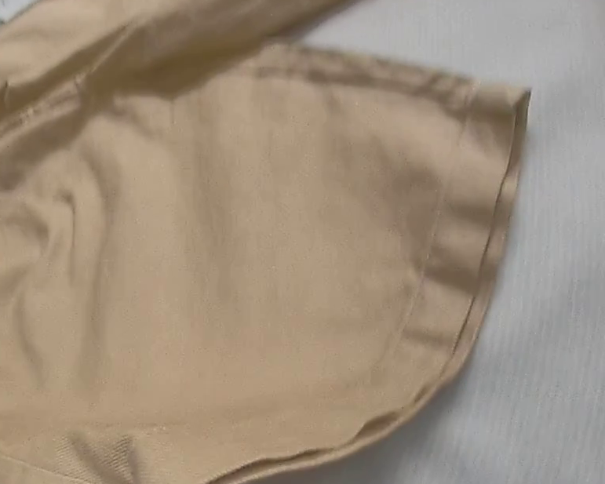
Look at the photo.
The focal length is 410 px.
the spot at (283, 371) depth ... 5.8 inches
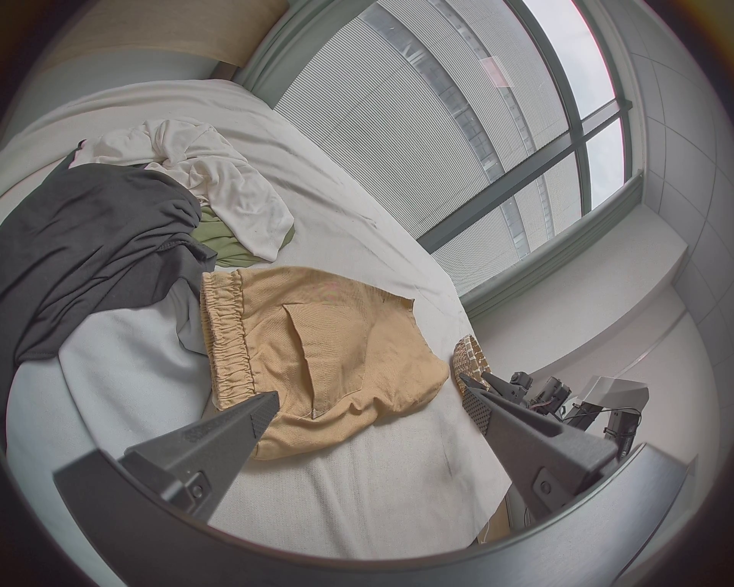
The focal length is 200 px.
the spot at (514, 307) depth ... 67.8 inches
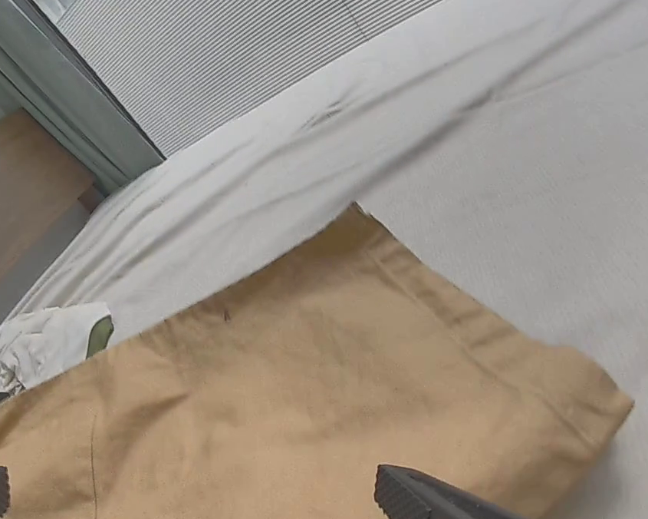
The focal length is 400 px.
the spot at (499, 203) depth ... 10.8 inches
